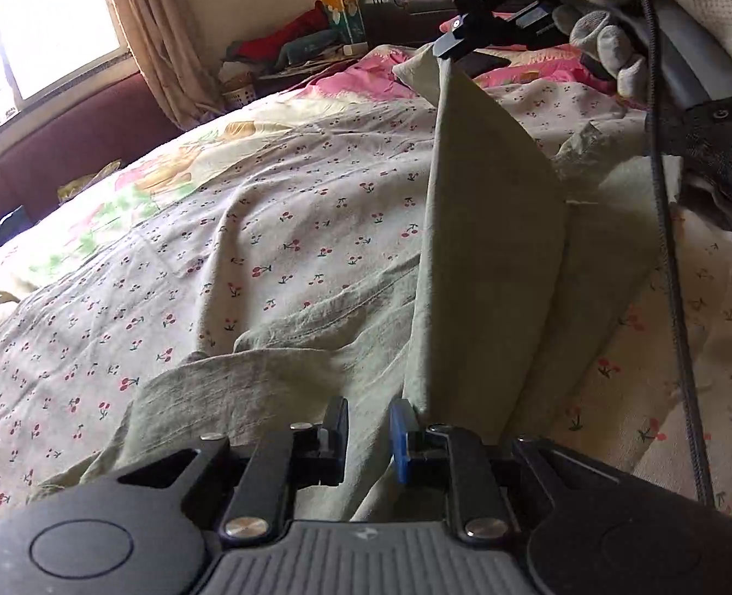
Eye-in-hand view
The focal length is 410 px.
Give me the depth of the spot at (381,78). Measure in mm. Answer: 807 millimetres
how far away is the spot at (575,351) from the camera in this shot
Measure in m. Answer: 0.191 metres
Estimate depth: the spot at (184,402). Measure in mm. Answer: 184 millimetres
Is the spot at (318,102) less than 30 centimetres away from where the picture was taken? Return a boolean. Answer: False
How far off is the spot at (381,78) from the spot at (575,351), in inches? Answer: 31.6 inches
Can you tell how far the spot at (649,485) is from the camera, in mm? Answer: 61 millimetres
